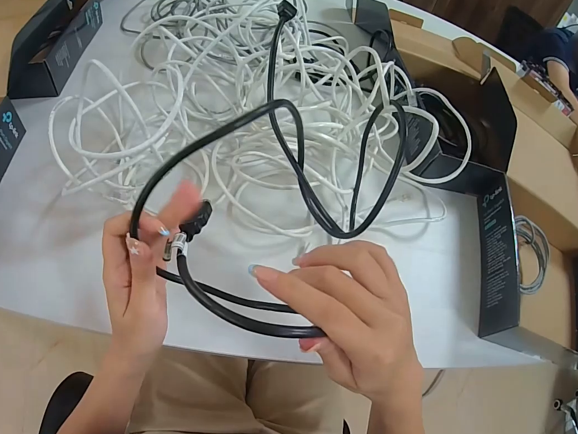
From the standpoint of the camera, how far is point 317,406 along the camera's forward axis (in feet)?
1.63

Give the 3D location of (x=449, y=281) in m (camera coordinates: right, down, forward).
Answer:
(0.228, 0.082, 0.432)

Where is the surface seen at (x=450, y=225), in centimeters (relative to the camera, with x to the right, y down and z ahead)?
(24.6, 0.7, 47.5)

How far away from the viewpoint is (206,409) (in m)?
0.43

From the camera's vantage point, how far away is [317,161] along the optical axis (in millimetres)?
457

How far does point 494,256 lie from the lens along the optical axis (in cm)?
42.8

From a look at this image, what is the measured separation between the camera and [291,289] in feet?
0.56

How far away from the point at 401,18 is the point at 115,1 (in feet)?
2.29

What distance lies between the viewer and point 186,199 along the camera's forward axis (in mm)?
377

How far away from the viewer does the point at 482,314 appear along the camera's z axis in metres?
0.41

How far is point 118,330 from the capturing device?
21.9 centimetres

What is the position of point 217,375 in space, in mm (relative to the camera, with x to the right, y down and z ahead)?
(-103, 245, 480)

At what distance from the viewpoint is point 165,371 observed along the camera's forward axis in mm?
467
